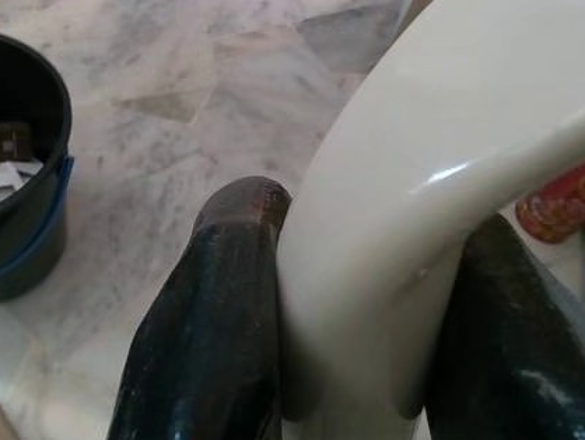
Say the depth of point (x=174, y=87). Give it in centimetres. Approximately 105.6 cm.
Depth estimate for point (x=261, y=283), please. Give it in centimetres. Somewhere near 6.2 cm.
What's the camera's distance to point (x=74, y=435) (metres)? Roughly 0.733 m from the viewpoint.
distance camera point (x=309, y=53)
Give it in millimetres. That's 1186 mm.
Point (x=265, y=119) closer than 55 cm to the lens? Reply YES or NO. NO
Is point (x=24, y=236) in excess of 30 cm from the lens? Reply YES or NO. YES
